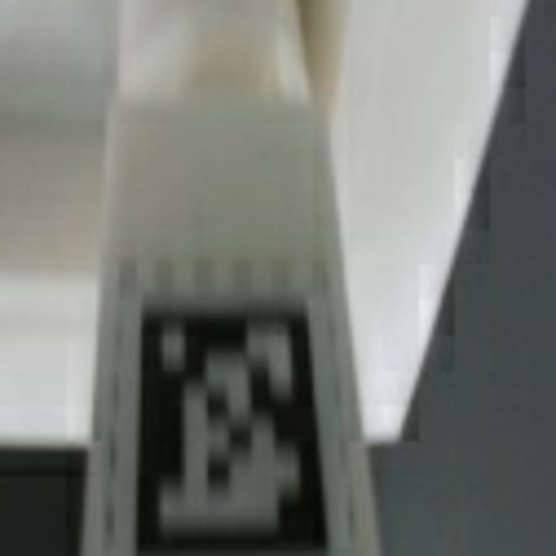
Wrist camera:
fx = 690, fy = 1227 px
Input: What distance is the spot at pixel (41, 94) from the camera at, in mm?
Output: The camera is 140 mm from the spot at pixel (41, 94).
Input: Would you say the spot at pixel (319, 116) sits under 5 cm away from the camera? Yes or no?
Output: no
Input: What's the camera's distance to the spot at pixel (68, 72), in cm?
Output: It's 13.8 cm away.
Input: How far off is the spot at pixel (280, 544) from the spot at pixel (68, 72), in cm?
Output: It's about 8.6 cm.
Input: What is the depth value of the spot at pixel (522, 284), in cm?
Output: The spot at pixel (522, 284) sits about 18.3 cm away.
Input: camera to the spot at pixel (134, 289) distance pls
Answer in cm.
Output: The spot at pixel (134, 289) sits about 8.6 cm away.
